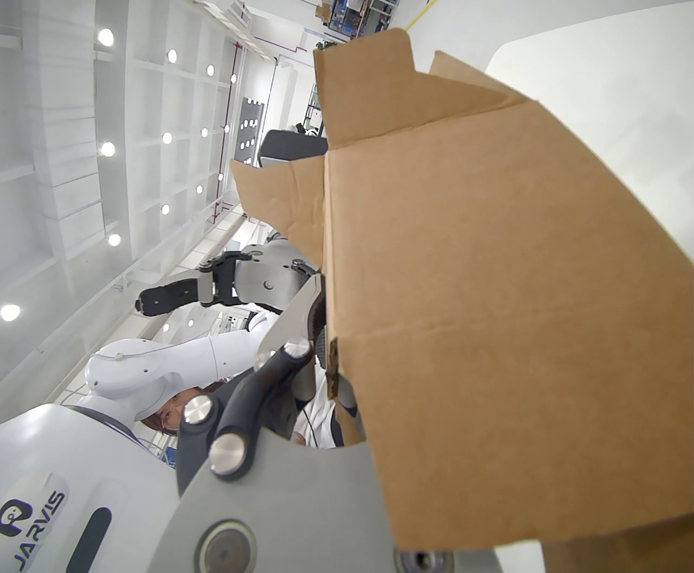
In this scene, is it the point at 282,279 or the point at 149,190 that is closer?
the point at 282,279

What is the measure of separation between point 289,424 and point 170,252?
7.25 metres

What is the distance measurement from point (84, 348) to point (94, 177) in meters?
2.91

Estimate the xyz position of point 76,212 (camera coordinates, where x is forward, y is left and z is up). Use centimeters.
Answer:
(389.9, 418.6, 96.2)

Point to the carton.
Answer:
(489,272)

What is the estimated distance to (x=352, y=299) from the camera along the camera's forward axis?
0.226 feet

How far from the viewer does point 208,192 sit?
7063 mm

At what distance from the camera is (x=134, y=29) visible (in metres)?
3.74

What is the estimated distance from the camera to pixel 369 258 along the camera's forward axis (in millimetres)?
76

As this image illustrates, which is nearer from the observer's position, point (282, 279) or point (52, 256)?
point (282, 279)

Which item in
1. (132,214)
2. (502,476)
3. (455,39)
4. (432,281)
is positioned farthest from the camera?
(132,214)

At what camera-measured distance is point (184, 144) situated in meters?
5.75

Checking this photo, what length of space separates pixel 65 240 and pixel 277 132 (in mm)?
5638

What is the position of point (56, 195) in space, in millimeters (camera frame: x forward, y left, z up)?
(3539, 4171, 1147)

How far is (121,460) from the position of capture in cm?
30.0

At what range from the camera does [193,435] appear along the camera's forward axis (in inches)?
2.53

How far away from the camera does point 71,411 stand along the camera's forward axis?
32.2 centimetres

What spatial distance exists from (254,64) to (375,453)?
871.8 cm
